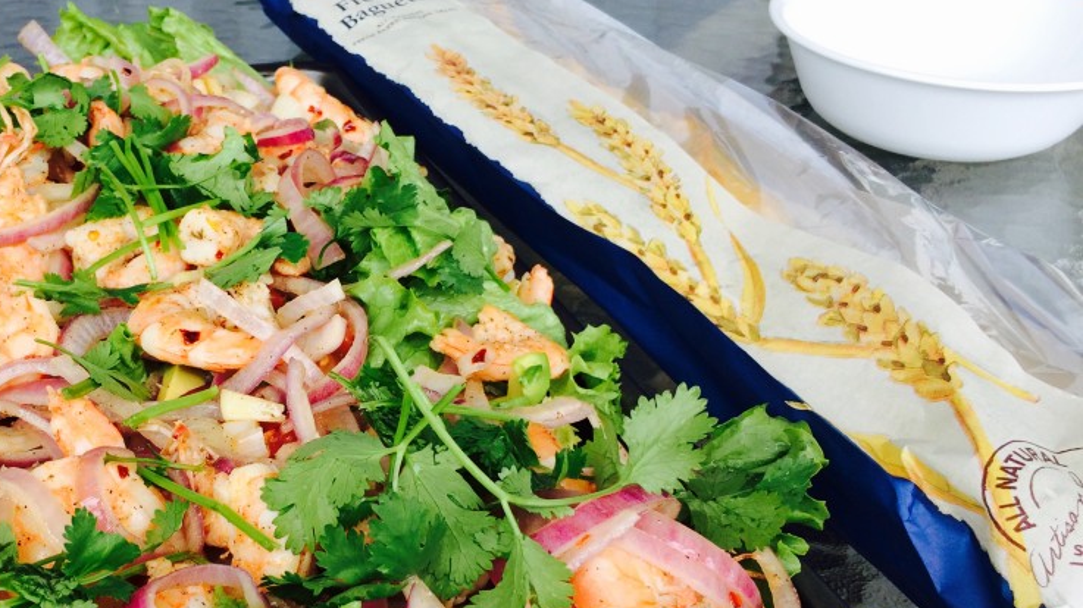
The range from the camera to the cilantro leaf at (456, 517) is 0.489 m.
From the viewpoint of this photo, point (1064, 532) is 0.497 m away.
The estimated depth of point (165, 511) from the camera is 0.506 m.
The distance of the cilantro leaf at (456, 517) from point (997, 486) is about 0.164 m.
